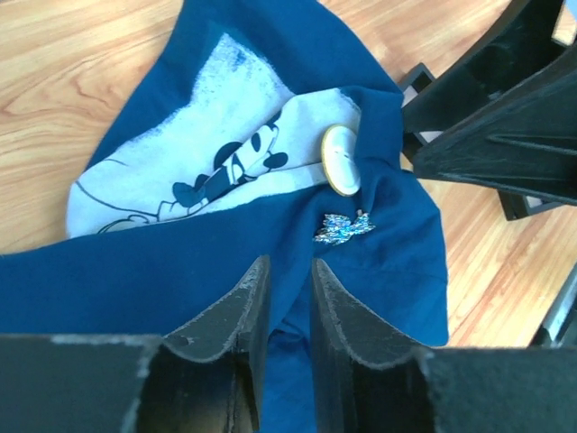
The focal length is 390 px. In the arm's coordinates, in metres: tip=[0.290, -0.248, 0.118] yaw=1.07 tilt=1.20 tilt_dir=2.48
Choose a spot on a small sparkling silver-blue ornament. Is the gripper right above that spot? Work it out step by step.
Small sparkling silver-blue ornament: pixel (343, 228)
Where the gripper would land: (223, 290)
Error right in the picture ≈ 0.064 m
Error up in the picture ≈ 0.037 m
Picture right, in the arm's axes = (cos(yaw), sin(yaw)) = (cos(1.07), sin(1.07)) = (0.480, 0.877)
Picture up, in the arm's axes = (-sin(yaw), cos(yaw)) = (-0.877, 0.480)
Move = error right * picture right + error up * picture up = 0.064 * (0.480, 0.877) + 0.037 * (-0.877, 0.480) = (-0.002, 0.074) m
Goal = tip + move = (0.290, -0.248) + (-0.002, 0.074) = (0.288, -0.174) m
Length of the move = sqrt((-0.002)^2 + 0.074^2) = 0.074 m
Lined up (within 0.02 m)? 0.074 >= 0.02, so no
